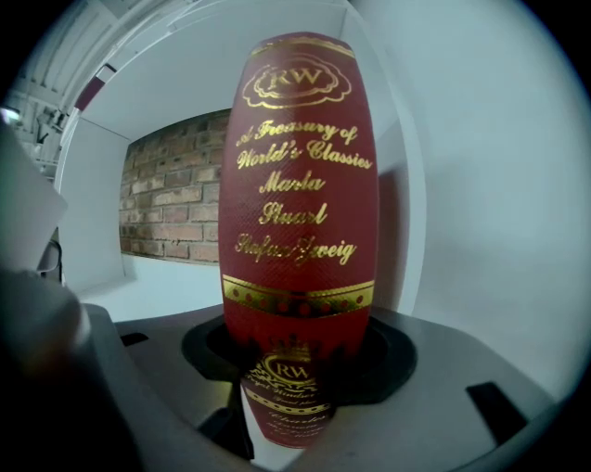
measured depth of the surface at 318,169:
5 cm
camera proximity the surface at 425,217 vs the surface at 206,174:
The surface at 425,217
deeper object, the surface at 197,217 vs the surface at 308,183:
The surface at 197,217
